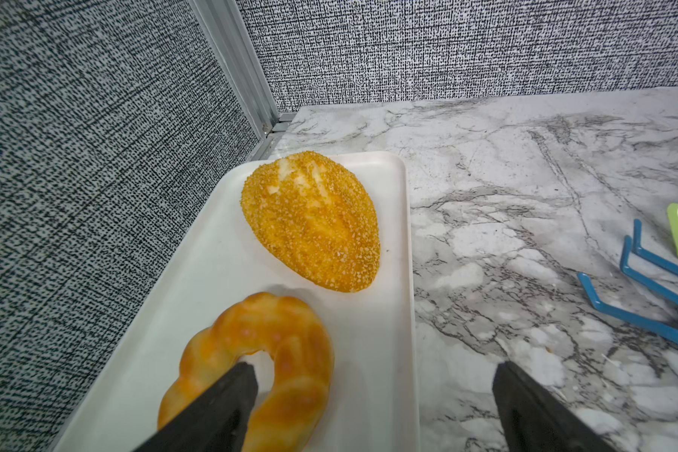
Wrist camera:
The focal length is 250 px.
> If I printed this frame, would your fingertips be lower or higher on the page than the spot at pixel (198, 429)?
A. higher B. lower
A
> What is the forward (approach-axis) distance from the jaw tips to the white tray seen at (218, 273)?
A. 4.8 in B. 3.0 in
A
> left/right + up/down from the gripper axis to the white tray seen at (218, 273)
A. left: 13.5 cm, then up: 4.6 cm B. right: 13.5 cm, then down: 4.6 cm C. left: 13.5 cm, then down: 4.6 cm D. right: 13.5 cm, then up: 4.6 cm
C
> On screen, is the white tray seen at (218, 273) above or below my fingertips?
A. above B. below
A
